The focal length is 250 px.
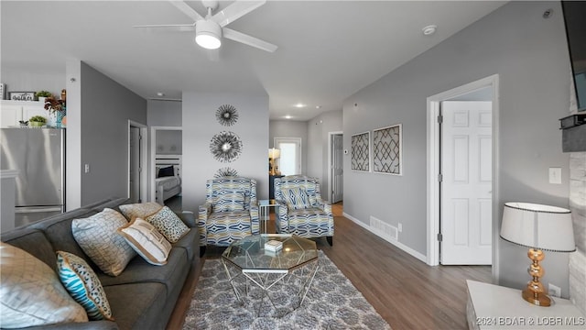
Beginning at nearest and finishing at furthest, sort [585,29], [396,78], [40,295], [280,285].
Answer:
1. [40,295]
2. [585,29]
3. [280,285]
4. [396,78]

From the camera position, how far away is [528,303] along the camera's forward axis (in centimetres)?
159

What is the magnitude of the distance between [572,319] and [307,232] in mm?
2526

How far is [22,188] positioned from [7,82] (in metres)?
1.84

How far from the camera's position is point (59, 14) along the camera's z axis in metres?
2.21

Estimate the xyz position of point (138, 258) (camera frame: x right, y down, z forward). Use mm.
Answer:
(-1254, 763, 2049)

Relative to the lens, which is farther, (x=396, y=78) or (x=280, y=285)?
(x=396, y=78)

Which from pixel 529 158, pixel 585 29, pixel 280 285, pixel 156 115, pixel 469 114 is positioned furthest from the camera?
pixel 156 115

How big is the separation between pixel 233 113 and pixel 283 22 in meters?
2.83

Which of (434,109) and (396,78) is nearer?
(434,109)

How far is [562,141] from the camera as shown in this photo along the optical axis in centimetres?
161

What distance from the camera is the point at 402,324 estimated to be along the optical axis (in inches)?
75.9

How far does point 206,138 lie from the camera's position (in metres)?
4.84

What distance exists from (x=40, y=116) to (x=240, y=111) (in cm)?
288

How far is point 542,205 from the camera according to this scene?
66.5 inches

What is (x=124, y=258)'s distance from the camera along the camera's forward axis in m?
1.85

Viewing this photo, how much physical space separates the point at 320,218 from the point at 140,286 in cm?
239

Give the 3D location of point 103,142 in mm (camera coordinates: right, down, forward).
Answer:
(-2870, -341, 3826)

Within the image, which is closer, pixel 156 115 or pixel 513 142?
pixel 513 142

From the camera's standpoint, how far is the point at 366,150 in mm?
4426

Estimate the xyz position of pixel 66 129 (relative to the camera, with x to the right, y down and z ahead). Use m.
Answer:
(-2.90, -0.45, 3.23)

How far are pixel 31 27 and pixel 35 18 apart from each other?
23 centimetres

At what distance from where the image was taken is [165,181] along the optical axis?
6496mm
